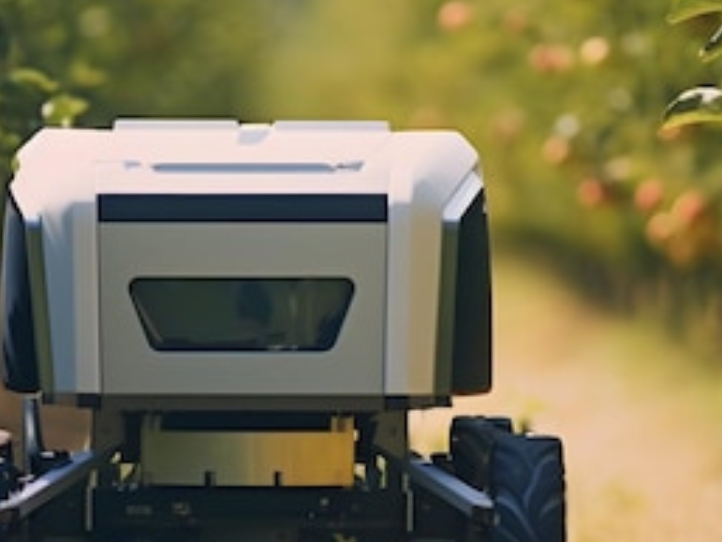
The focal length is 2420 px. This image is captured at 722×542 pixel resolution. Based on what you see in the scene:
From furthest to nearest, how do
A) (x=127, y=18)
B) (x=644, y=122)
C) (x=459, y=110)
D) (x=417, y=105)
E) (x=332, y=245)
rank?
(x=417, y=105) → (x=459, y=110) → (x=127, y=18) → (x=644, y=122) → (x=332, y=245)

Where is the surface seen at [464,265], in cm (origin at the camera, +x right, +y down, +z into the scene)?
(29, -2, 682)

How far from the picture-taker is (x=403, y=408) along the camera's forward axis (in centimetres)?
692

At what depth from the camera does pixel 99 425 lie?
23.2 feet

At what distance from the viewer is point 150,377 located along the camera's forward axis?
22.3ft

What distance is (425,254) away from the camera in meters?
6.70

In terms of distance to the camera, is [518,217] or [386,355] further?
[518,217]

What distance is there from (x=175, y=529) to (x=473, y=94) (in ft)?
51.0

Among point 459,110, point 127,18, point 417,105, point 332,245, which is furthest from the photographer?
point 417,105

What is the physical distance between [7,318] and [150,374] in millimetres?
463

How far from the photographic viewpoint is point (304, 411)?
6955 mm

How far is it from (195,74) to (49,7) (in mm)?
8964

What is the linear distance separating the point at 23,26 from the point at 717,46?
5917mm

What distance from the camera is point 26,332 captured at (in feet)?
22.5

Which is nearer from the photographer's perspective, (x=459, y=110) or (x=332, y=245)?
(x=332, y=245)

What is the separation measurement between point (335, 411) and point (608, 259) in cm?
1501

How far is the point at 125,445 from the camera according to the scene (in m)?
7.36

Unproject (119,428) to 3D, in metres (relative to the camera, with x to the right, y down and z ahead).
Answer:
(-0.71, 0.46, 7.10)

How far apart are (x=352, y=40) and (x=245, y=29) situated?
4199 mm

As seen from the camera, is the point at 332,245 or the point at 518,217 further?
the point at 518,217

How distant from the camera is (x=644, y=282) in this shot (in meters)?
23.2

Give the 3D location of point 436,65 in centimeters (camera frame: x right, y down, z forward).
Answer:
(72, -196, 2317)

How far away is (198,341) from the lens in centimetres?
684
